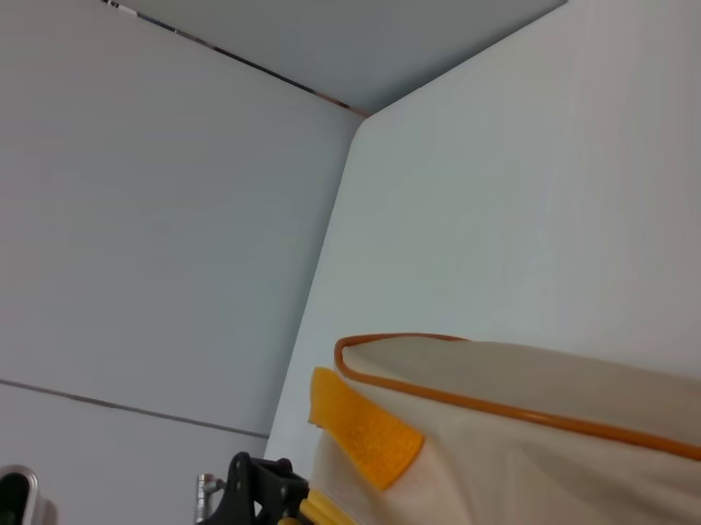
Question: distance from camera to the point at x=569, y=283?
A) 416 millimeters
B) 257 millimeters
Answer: A) 416 millimeters

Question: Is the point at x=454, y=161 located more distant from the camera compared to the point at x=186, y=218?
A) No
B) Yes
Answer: A) No

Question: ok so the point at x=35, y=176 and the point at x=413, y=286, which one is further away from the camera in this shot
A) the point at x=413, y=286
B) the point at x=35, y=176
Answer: B) the point at x=35, y=176

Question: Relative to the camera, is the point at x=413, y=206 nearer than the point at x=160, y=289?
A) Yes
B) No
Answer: A) Yes

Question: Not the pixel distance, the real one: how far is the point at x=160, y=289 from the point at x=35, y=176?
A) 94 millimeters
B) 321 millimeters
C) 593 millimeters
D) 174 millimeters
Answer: D) 174 millimeters

